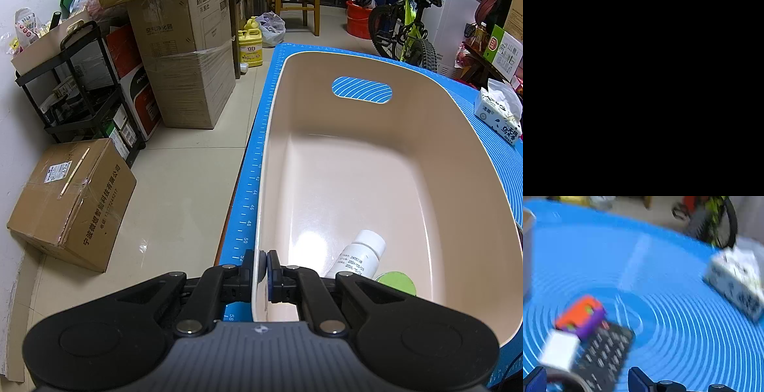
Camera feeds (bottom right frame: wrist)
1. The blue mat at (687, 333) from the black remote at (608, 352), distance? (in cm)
13.0
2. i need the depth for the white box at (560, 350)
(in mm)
234
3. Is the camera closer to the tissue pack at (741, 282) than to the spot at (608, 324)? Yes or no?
No.
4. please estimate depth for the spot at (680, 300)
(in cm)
38.4
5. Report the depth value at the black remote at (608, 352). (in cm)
25.3
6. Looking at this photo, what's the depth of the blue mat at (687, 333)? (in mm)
334
